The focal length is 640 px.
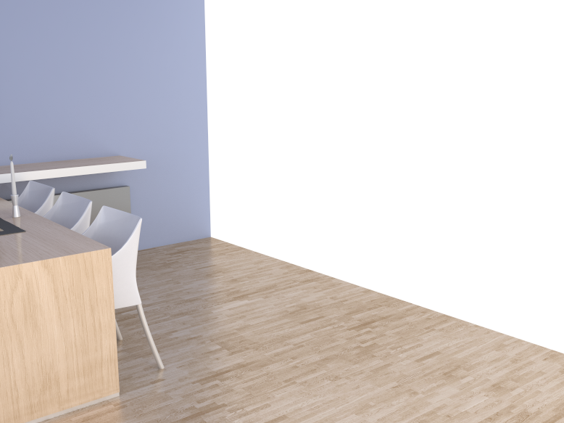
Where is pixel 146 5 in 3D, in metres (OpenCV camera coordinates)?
(-1.12, -1.70, 5.28)

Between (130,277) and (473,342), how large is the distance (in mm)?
1917

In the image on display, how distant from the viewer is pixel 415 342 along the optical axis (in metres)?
3.62

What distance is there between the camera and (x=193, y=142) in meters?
5.76

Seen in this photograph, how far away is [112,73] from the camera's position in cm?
517

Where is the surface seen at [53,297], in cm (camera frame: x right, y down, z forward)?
(-98, 37, 271)

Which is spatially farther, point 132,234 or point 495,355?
point 495,355

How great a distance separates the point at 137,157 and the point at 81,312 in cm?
280

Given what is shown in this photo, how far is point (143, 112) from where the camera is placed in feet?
17.7

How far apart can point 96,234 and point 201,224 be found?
2.54 meters

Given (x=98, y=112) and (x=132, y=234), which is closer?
(x=132, y=234)

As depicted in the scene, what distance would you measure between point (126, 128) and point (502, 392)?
11.8 feet

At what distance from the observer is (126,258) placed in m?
3.08

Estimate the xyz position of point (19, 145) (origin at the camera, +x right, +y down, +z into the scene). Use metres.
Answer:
(-1.98, -0.50, 4.78)

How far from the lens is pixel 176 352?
3468 mm

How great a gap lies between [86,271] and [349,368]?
1.41 meters

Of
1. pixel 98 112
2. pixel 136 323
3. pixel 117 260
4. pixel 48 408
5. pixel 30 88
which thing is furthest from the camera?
pixel 98 112

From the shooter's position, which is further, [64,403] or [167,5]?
[167,5]

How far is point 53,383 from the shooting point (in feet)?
9.08

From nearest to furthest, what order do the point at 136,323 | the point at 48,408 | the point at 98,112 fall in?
the point at 48,408
the point at 136,323
the point at 98,112

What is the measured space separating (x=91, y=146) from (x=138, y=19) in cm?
112

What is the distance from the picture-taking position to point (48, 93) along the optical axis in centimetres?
486

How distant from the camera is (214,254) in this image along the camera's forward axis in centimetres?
544
